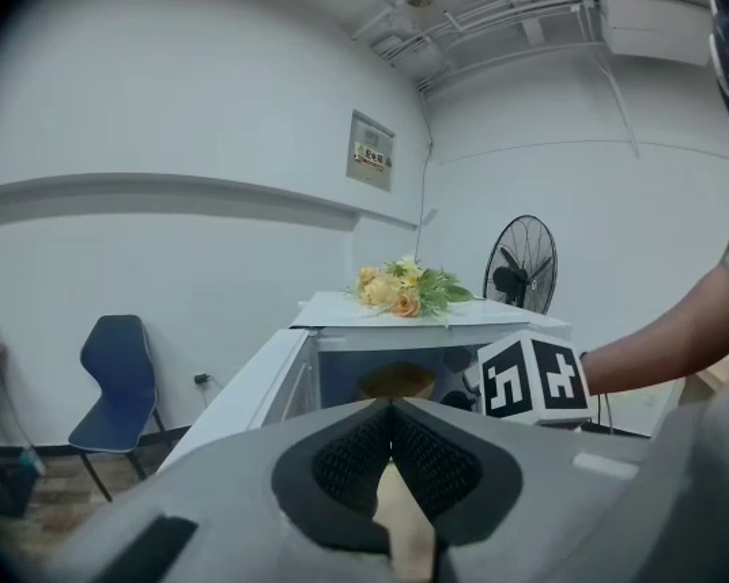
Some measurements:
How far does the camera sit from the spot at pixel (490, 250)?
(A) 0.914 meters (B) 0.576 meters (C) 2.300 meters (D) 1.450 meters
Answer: (D)
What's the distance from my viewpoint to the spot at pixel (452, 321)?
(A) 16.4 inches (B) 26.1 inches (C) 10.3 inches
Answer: (C)
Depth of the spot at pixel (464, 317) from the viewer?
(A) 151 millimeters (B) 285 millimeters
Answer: (B)
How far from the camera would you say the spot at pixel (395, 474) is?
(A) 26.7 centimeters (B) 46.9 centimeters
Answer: (A)
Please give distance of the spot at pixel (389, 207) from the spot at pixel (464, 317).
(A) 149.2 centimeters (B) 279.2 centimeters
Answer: (A)
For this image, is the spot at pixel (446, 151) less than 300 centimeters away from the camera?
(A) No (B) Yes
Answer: (B)
